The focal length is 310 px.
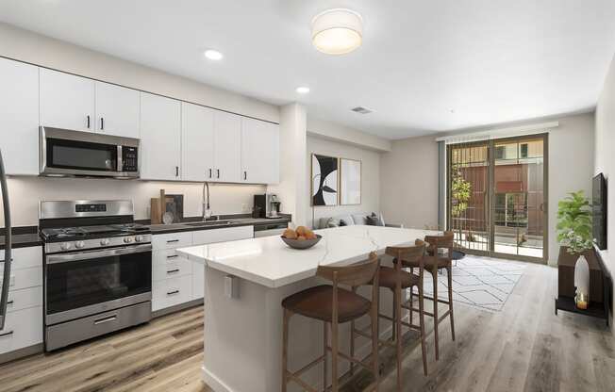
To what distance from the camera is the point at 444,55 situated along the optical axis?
9.87 feet

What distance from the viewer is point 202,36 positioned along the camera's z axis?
107 inches

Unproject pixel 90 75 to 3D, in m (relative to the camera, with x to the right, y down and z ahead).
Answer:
(-2.08, -1.15, 2.95)

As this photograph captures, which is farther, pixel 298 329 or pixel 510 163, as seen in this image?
pixel 510 163

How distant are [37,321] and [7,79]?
6.49ft

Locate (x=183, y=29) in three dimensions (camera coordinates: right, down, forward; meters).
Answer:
(-1.05, -1.41, 2.61)

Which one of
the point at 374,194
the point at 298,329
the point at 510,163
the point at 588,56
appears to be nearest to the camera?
the point at 298,329

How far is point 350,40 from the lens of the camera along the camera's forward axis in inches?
92.7

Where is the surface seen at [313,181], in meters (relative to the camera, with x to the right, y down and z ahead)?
(0.12, -0.28, 5.95)

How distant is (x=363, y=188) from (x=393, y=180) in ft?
2.89

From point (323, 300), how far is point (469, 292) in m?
3.11

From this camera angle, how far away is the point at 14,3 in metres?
2.28

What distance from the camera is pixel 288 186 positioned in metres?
4.64

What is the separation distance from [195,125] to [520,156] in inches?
227

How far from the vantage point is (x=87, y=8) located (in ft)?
7.68

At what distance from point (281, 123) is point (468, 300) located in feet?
11.5

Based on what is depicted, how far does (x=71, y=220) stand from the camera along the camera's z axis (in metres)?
2.97

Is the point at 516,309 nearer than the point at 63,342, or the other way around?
the point at 63,342

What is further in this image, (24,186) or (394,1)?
(24,186)

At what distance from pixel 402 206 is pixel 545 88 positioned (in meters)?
3.91

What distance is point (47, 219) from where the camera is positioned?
2852mm

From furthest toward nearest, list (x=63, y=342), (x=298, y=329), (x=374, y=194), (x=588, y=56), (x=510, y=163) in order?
(x=374, y=194), (x=510, y=163), (x=588, y=56), (x=63, y=342), (x=298, y=329)

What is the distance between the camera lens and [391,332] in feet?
9.05
